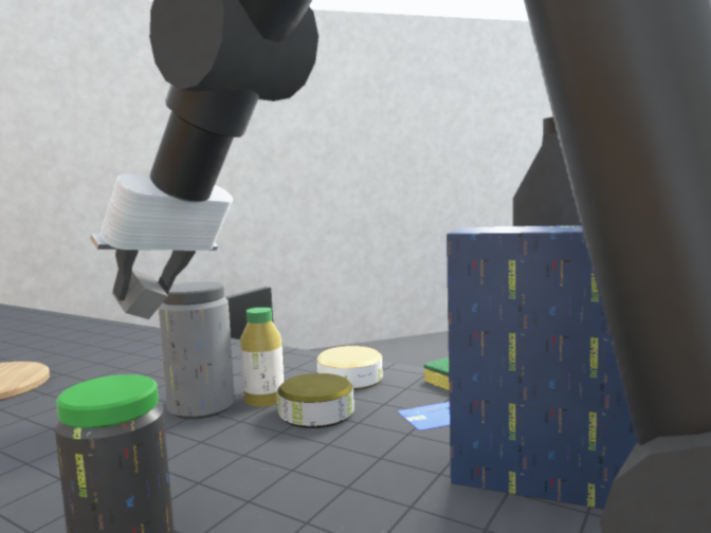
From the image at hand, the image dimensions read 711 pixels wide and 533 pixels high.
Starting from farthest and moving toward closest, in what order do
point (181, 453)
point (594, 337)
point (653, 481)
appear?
point (181, 453)
point (594, 337)
point (653, 481)

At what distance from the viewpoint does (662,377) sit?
0.764 ft

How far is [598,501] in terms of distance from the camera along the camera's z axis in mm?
431

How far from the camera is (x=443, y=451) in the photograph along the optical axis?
530 mm

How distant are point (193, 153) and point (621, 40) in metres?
0.324

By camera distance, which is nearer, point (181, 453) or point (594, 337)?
point (594, 337)

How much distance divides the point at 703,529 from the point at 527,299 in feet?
0.736

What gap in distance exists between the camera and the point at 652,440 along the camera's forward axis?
24.4 cm

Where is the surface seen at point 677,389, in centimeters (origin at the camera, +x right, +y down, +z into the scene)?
(12.8, 4.9, 22.9)

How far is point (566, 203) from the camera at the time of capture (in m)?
0.535

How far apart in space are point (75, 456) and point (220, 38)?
0.964ft

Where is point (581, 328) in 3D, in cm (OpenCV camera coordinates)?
(16.6, 4.6, 41.8)

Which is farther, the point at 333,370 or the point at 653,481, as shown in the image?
the point at 333,370

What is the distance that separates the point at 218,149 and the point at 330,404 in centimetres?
28.8

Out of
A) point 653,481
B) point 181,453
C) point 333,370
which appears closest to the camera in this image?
point 653,481

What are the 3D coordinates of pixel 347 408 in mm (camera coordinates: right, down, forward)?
(-9, 154, 599)

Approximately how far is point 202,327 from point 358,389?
21.5 centimetres

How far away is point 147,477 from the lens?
0.366 m

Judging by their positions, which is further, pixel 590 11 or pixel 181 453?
pixel 181 453

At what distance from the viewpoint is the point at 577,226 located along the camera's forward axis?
45.3 cm

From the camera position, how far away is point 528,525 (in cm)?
41.3

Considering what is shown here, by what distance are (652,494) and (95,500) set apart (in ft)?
1.043

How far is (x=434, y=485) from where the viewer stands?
46.8cm
